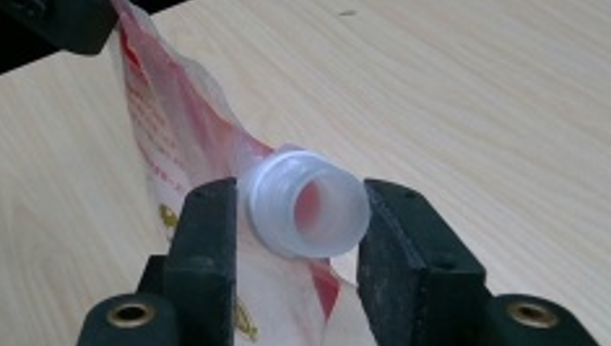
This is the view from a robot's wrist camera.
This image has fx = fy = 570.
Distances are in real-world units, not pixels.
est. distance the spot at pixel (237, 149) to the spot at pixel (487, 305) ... 77 mm
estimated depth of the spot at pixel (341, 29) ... 482 mm
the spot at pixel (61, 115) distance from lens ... 413 mm
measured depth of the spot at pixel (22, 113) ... 416 mm
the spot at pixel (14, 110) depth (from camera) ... 418 mm
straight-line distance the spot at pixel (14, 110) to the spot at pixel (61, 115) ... 40 mm
